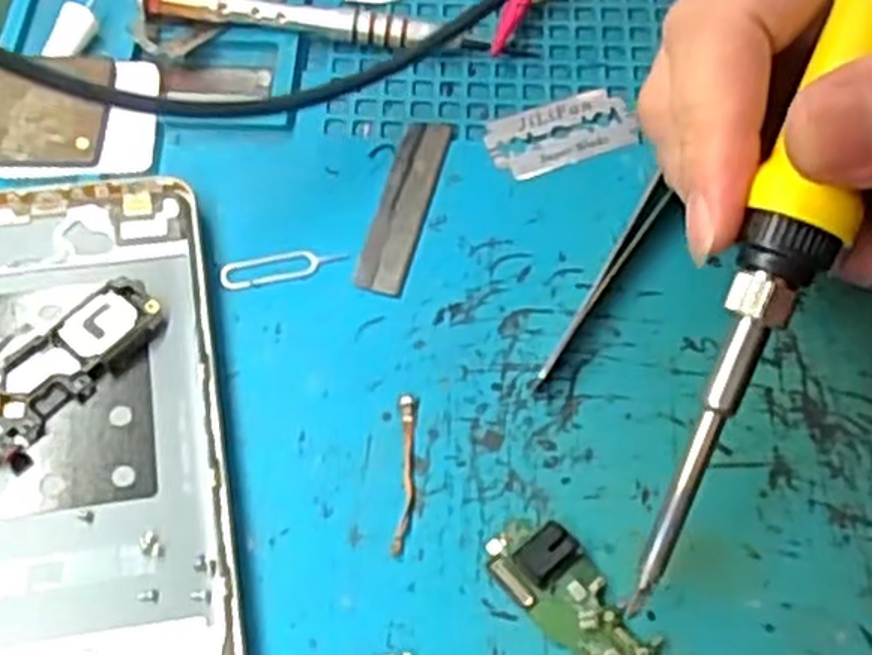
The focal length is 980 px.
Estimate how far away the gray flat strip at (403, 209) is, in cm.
26.0
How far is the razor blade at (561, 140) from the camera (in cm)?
27.2
